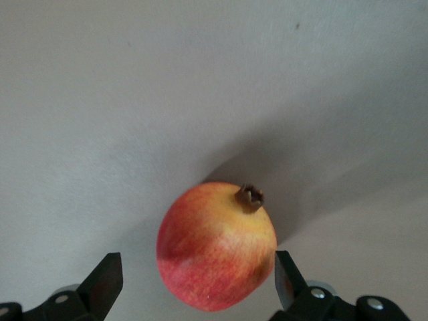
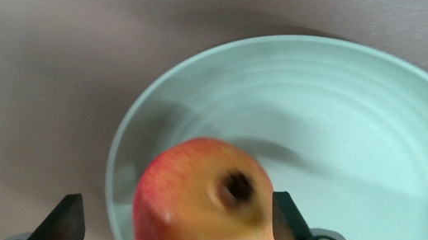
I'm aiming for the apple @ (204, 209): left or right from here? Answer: right
